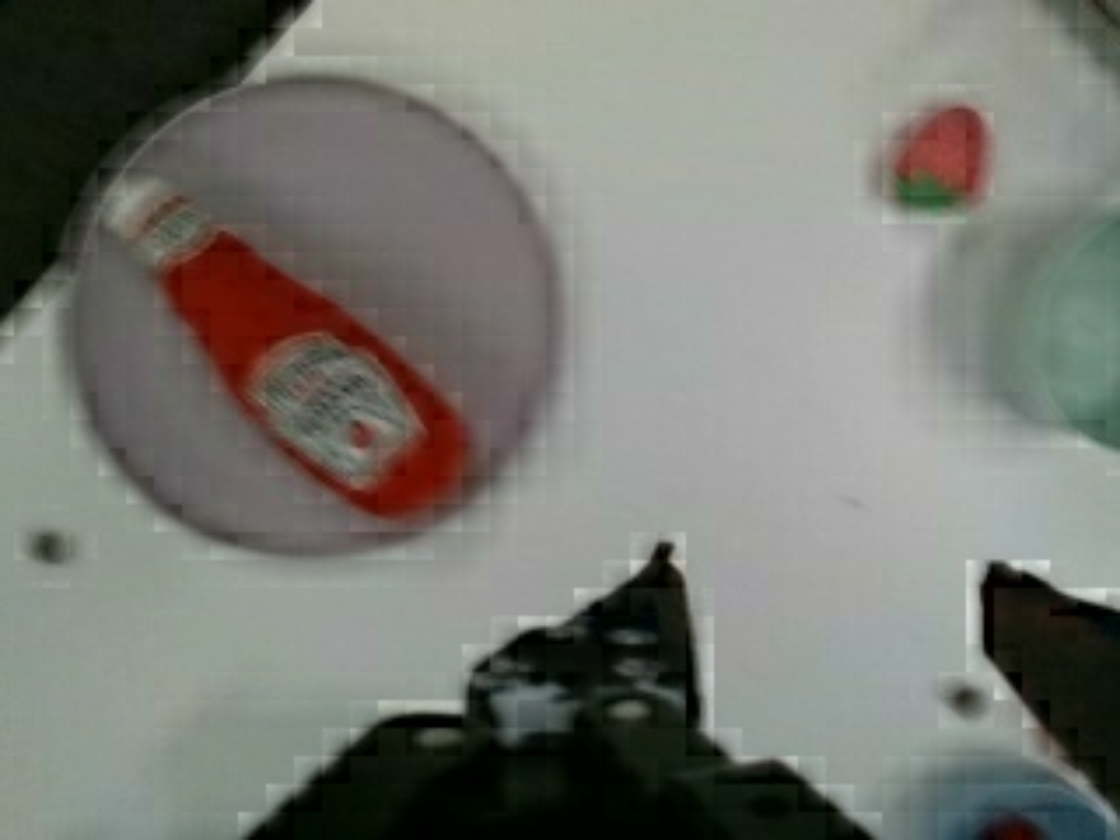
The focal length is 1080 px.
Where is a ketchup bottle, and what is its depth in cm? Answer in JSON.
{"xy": [323, 386], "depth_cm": 42.0}
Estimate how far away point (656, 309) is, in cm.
44.8
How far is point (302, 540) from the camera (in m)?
0.442
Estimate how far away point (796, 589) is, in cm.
45.3
